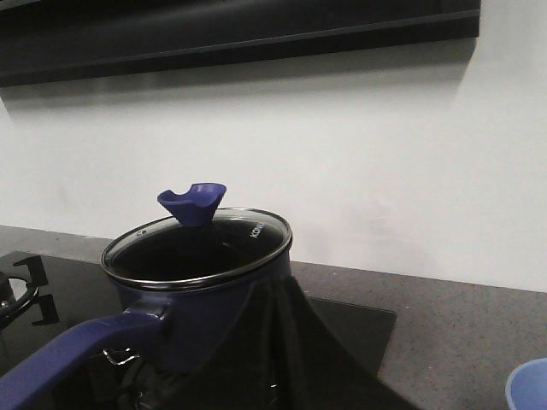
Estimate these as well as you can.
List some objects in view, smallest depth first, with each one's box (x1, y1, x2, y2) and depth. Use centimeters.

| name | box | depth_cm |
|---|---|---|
| blue pot | [0, 208, 291, 410] | 30.5 |
| black range hood | [0, 0, 480, 86] | 65.0 |

